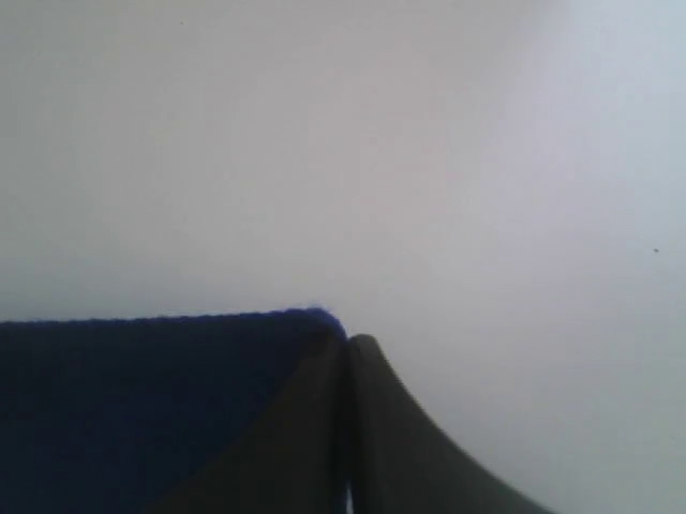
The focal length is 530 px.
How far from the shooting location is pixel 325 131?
0.194 m

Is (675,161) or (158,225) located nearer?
(158,225)

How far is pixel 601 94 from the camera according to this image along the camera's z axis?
21.2 cm

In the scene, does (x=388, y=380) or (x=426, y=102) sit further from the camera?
(x=426, y=102)

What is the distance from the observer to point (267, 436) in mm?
76

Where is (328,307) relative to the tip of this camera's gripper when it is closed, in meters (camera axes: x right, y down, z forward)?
(-0.004, -0.009, 0.042)

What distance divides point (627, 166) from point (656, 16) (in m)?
0.088

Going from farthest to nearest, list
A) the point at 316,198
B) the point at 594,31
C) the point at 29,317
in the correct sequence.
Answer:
the point at 594,31 > the point at 316,198 > the point at 29,317

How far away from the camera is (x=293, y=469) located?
0.067 meters

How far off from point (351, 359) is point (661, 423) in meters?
0.109

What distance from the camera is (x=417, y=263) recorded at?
172 millimetres

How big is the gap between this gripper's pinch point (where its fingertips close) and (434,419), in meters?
0.045

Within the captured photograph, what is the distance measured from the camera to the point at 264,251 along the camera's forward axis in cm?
17.0

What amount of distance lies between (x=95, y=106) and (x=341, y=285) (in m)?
0.111

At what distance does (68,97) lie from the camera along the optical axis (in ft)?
0.632

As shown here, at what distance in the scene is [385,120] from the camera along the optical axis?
19.9cm

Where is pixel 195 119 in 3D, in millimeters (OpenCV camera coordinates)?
(-53, -42, 192)

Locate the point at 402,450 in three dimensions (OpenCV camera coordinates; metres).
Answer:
(0.008, 0.030, 0.073)

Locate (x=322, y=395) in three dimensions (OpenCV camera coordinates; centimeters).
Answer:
(-0.3, 2.7, 8.8)

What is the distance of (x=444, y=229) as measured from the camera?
7.03 inches

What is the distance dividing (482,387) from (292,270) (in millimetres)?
67

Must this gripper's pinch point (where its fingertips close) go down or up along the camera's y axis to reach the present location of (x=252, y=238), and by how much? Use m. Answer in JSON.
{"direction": "up", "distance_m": 0.031}

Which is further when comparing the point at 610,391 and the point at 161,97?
the point at 161,97

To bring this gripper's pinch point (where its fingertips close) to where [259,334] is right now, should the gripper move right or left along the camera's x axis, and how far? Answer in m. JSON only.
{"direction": "left", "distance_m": 0.023}

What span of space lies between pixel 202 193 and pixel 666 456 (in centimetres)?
16.1

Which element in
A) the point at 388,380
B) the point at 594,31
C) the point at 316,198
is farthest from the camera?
the point at 594,31

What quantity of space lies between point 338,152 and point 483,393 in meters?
0.094
